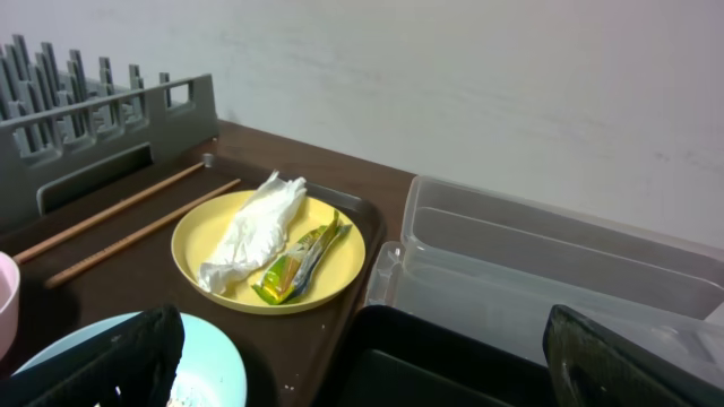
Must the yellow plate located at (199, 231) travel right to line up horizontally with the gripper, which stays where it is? Yes
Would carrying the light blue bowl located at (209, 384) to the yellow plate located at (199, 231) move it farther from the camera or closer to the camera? farther
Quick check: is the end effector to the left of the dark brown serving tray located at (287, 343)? No
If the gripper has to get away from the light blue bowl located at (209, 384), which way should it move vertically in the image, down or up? up
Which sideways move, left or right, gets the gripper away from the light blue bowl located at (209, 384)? right
